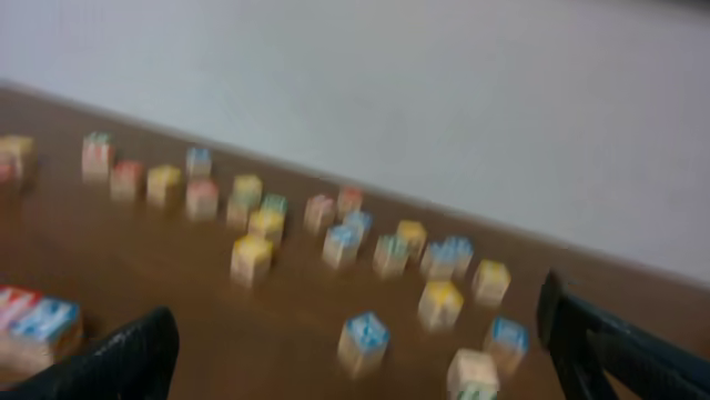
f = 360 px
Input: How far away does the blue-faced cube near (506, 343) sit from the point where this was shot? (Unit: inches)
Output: ~12.8 in
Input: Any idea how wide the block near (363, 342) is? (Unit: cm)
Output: ~4.8 cm
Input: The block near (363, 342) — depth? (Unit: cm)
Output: ~28.8 cm
